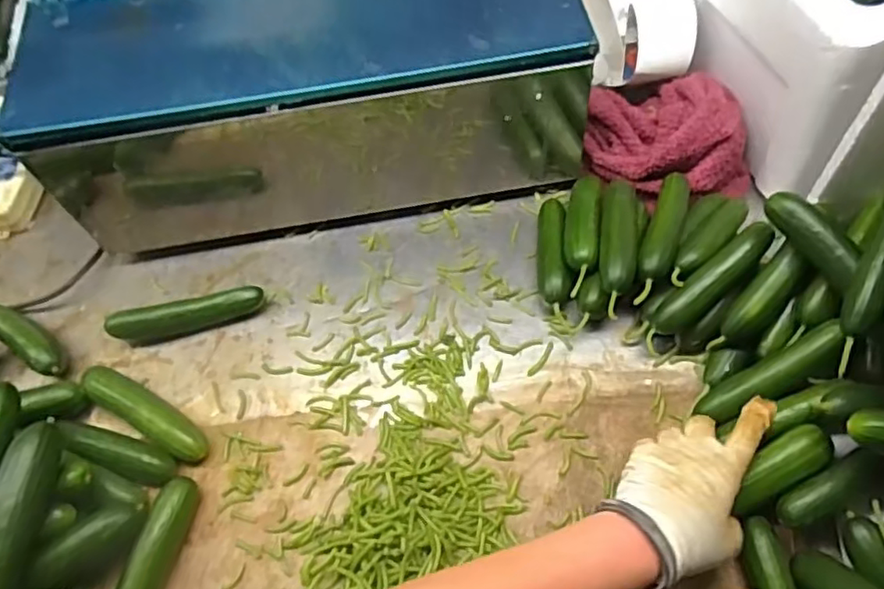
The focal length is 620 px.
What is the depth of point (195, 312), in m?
0.576
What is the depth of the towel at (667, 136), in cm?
61.3
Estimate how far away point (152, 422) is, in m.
0.523
